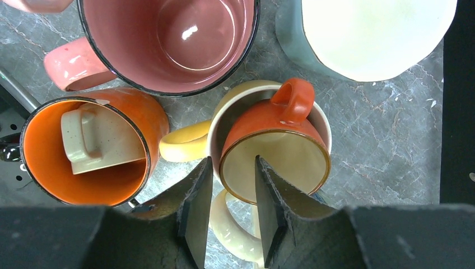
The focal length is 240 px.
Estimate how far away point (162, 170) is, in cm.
26.8
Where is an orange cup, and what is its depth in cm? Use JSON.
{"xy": [275, 128], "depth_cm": 12.2}
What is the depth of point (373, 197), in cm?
29.0
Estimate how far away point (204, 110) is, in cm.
25.0
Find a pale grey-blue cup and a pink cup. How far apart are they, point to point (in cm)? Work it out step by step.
Pale grey-blue cup: at (369, 34), depth: about 13.1 cm
Pink cup: at (168, 39), depth: about 21.9 cm
Offset in the image plane: about 13.8 cm
Depth offset = 21.9 - 13.1 = 8.8 cm
Distance = sqrt(offset in the image plane^2 + depth offset^2) = sqrt(13.8^2 + 8.8^2) = 16.4 cm
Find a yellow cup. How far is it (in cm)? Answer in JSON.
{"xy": [181, 140], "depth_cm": 17.2}
